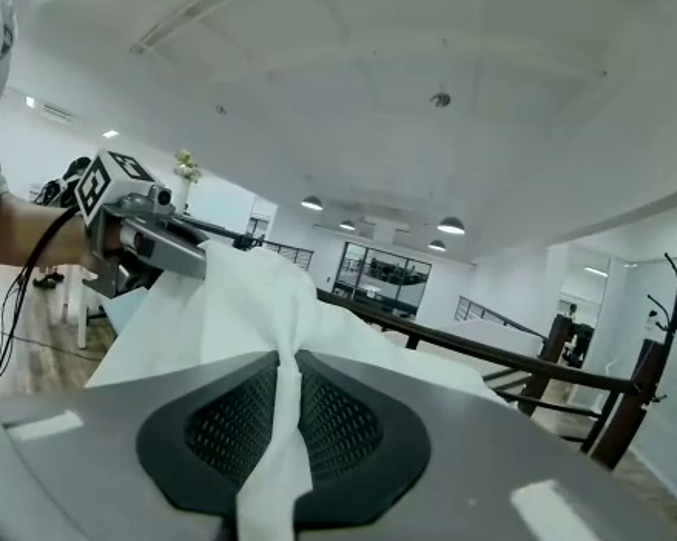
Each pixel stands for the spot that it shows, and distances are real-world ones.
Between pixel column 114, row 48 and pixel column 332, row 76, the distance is 3.41 metres.
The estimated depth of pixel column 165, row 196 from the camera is 0.22 metres.
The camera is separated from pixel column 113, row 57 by 1.63 metres.
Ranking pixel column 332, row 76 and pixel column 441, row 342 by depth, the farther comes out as pixel column 332, row 76.
